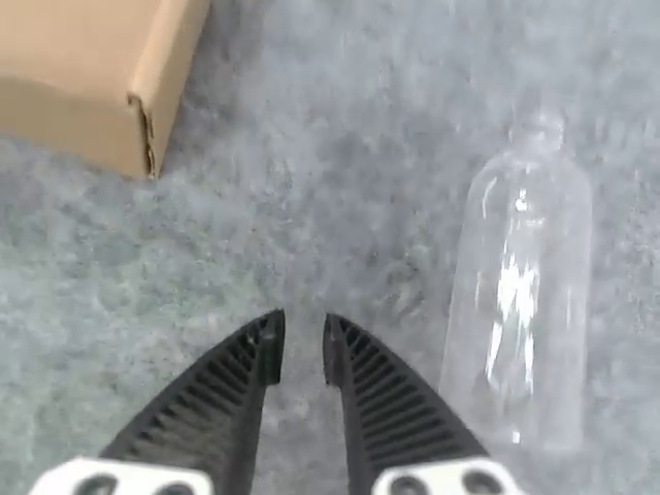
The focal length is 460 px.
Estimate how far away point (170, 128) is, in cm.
14.7
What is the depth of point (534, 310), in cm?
18.0
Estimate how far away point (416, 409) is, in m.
0.095
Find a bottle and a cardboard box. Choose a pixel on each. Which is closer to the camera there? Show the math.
Bottle: at (512, 378), depth ≈ 17.2 cm
Cardboard box: at (95, 69), depth ≈ 9.8 cm
Depths: 9.8 < 17.2
Answer: cardboard box
